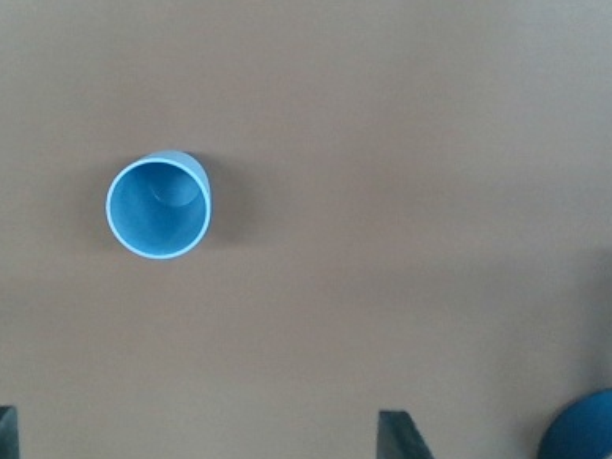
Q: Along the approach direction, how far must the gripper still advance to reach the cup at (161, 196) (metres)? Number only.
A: 0.397
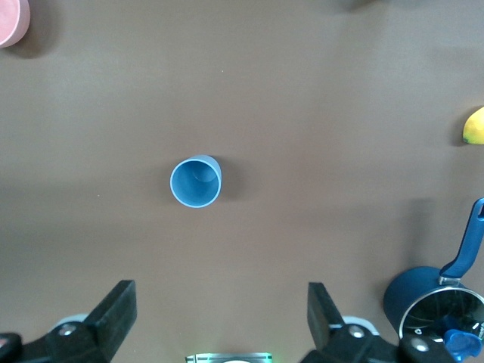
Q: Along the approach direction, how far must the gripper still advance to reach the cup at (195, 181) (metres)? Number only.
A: 0.384
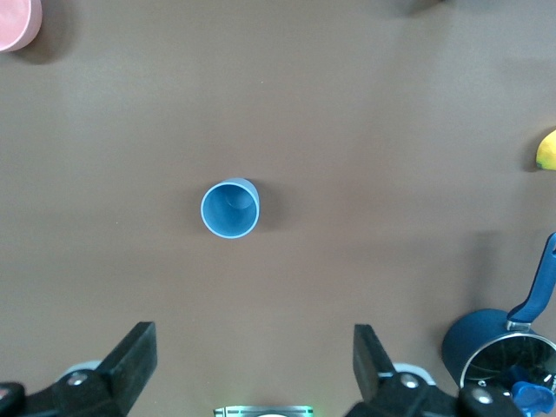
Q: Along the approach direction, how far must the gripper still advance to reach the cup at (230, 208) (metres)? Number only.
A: 0.385
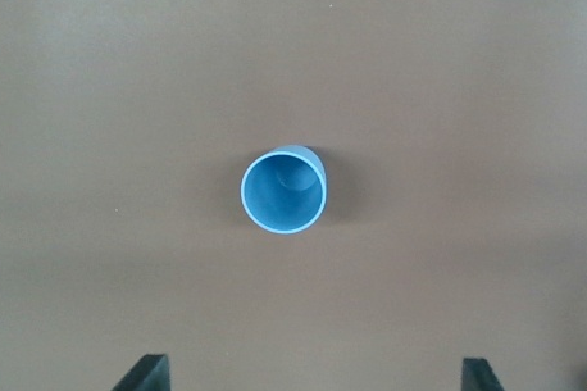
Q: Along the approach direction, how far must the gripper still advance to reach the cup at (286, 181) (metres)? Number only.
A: 0.395
